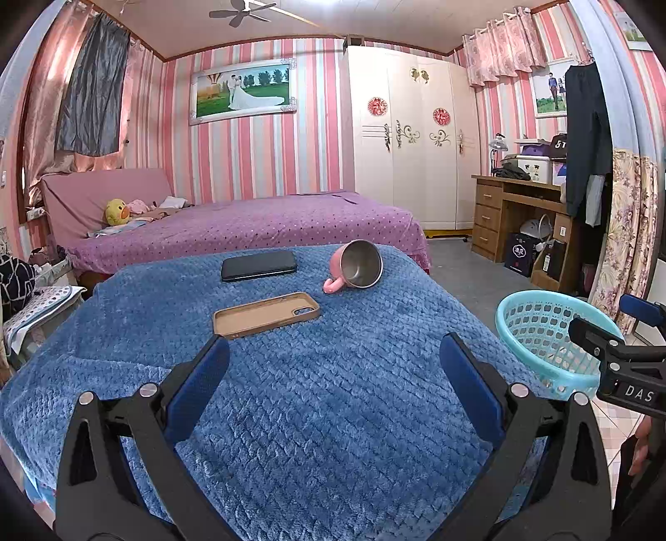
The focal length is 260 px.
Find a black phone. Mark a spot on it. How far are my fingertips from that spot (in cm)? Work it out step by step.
Where the fingertips would meet: at (332, 332), depth ≈ 13.1 cm
Black phone: at (258, 266), depth ≈ 49.6 cm
Ahead = object depth − fingertip depth = 49.6 − 13.1 = 36.5 cm
Right of the fingertips ≈ -14.7 cm
Down from the fingertips ≈ -3.1 cm
Straight-line distance = √(ahead² + right² + down²) = √(36.5² + (-14.7)² + (-3.1)²) = 39.5 cm
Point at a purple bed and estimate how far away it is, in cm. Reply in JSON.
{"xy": [250, 225], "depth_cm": 114.6}
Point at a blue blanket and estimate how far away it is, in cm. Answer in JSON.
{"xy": [312, 395], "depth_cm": 21.5}
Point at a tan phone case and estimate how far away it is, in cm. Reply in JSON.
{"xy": [267, 314], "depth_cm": 35.3}
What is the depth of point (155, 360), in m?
0.245
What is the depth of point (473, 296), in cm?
140.2
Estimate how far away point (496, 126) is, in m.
2.143
